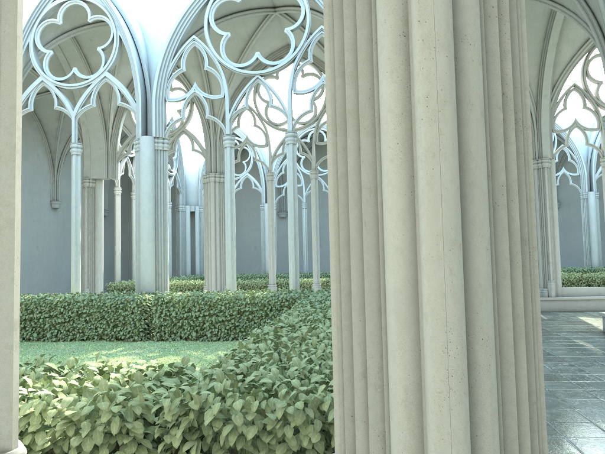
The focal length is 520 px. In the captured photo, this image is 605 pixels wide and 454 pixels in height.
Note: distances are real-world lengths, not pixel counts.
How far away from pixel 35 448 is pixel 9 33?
177cm

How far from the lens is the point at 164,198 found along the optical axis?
1077cm

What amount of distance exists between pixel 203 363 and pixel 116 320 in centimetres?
322

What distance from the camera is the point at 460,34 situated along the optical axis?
1.64m

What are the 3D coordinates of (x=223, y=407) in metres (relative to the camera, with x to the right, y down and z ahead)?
(-0.35, 0.80, 2.33)

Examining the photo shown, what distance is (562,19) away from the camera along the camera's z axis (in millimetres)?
12944

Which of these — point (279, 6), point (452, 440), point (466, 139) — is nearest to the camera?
point (452, 440)

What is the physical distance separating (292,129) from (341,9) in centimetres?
871

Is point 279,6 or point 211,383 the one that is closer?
point 211,383

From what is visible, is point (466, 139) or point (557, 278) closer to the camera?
point (466, 139)

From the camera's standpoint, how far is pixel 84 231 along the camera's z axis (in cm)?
1555

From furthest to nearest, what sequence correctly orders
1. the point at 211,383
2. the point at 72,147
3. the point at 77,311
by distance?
the point at 72,147 > the point at 77,311 > the point at 211,383

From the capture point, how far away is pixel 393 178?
1.65m

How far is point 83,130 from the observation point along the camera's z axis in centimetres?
1567

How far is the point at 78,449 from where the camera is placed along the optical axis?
2.31 metres

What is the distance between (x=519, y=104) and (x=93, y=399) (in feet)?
7.29

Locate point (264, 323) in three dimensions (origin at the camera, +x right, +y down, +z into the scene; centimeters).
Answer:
(-66, 171, 928)

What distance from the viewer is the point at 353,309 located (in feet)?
5.77

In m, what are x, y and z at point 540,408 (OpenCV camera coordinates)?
(0.79, 0.60, 1.74)

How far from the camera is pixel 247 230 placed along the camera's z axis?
1109 inches

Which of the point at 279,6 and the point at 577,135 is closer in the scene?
the point at 279,6

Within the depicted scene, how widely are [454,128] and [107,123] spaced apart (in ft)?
51.7

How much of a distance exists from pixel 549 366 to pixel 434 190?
21.2 feet
